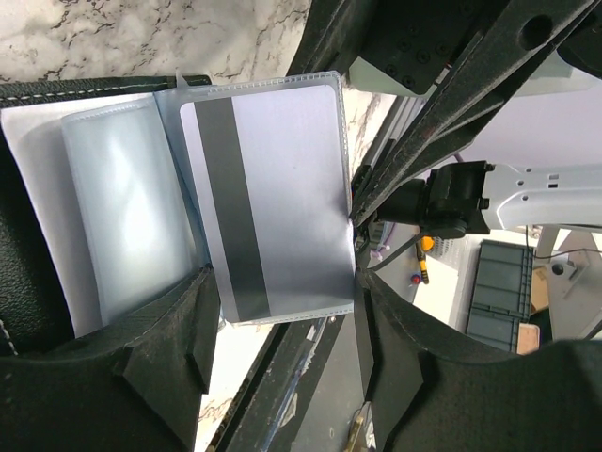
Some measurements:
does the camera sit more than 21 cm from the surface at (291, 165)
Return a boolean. false
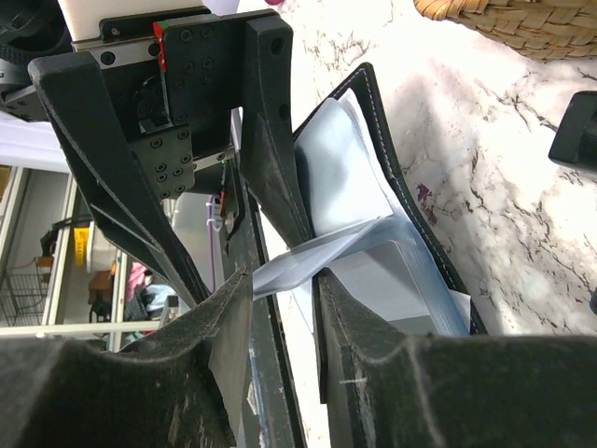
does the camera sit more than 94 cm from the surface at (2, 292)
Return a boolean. true
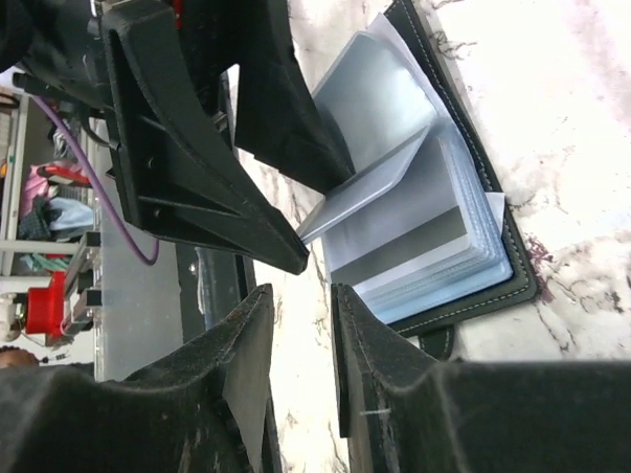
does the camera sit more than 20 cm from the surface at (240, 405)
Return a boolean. false
